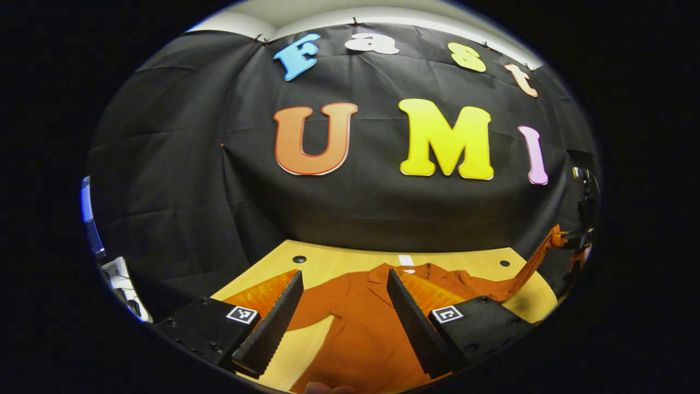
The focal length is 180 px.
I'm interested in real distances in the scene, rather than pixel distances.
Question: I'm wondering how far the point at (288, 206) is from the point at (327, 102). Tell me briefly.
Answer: They're about 45.7 cm apart.

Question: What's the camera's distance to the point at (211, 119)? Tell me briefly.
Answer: It's roughly 50.0 cm from the lens.

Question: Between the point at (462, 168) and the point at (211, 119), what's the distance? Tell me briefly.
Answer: roughly 98.8 cm

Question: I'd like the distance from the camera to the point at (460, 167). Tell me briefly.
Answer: Around 46.0 cm.

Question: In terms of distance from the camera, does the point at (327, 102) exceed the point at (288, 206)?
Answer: Nope.

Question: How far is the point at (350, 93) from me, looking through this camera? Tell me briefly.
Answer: Estimated at 50.7 cm.

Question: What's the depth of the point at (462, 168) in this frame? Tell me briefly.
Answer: Approximately 45.9 cm.

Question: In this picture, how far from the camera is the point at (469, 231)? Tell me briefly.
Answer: The camera is 52.4 cm from the point at (469, 231).

